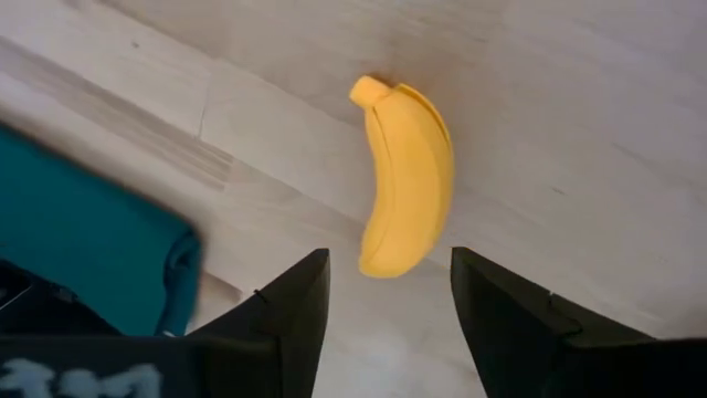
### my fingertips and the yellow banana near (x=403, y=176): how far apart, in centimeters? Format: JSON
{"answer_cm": 5.0}

